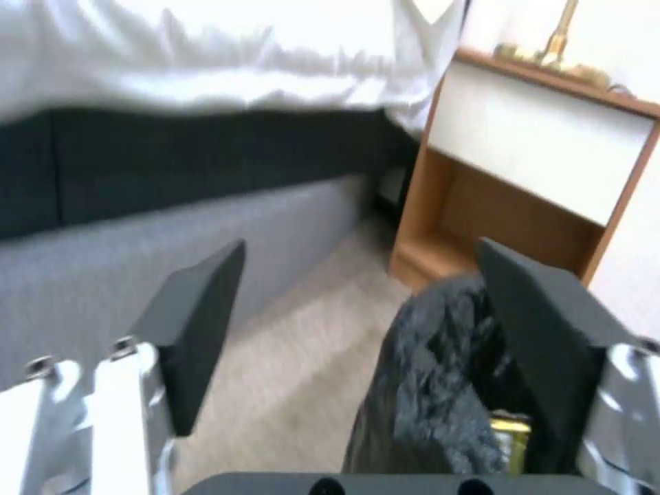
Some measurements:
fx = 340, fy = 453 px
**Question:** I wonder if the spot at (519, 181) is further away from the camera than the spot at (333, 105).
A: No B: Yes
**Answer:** B

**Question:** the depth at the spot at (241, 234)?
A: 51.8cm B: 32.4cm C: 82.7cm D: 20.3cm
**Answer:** A

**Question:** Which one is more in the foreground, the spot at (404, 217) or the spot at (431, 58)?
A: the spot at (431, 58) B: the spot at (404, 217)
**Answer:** A

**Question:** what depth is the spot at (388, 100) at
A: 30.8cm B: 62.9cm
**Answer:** B

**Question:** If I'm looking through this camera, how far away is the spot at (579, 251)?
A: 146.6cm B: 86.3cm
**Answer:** B

